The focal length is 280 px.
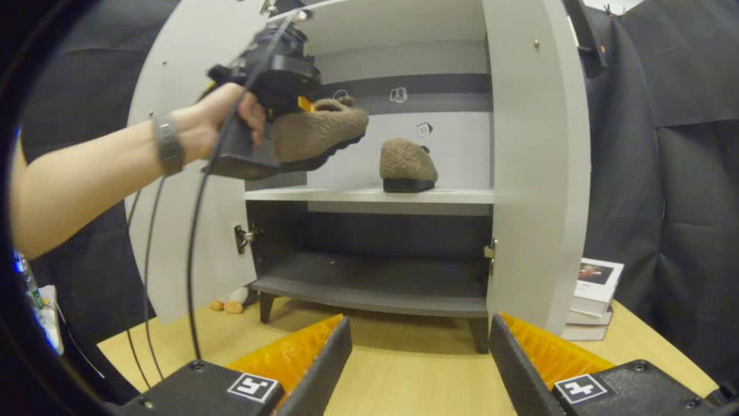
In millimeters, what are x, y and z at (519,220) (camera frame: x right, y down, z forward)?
(132, 12, 217)

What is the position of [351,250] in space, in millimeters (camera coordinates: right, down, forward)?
(-50, 130, 749)

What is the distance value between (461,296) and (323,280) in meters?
0.274

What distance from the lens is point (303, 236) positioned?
753 millimetres

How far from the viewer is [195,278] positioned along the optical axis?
0.392 meters

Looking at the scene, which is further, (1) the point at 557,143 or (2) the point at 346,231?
(2) the point at 346,231

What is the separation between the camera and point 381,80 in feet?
2.170

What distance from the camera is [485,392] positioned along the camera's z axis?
11.76 inches

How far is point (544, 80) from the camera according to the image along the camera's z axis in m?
0.132

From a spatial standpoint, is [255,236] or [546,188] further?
[255,236]

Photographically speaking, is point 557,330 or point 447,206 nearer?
point 557,330

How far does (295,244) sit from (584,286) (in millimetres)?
699

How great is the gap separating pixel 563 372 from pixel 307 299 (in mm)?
464

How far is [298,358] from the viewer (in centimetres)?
10.1

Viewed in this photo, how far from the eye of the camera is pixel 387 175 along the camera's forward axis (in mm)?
377

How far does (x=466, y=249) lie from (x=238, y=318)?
23.93 inches

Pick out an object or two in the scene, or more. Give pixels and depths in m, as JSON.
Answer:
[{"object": "cabinet", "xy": [383, 195], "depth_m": 0.406}, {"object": "table", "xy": [417, 414], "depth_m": 0.278}]

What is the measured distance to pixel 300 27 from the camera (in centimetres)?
51.1
